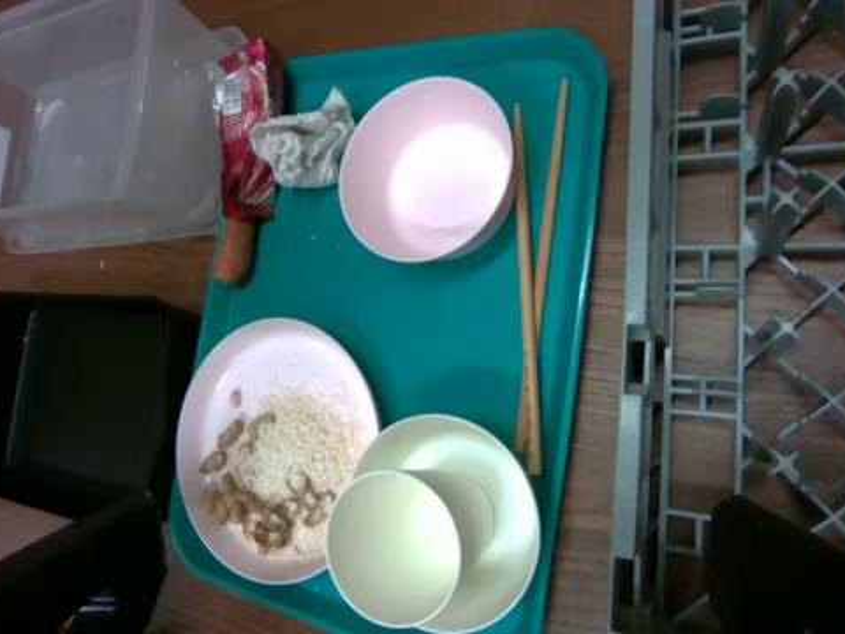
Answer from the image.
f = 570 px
The red snack wrapper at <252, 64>, relative to the gripper: left side or right side?
=> The red snack wrapper? left.
Give me the range from the camera to the teal tray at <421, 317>. Report lengths in inches.
=> I'd say 15.5 inches.
I wonder which is closer to the gripper fingertips, the dish rack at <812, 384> or the white bowl at <428, 152>.
=> I'd say the dish rack.
Where does the teal tray sit laterally compared with the fingertips? Report lengths in inches.
=> Looks like 0.4 inches to the left.
Find how much the red snack wrapper is above or below the end effector axis, per the wrist camera. Report lengths in inches.
=> Approximately 2.6 inches up.
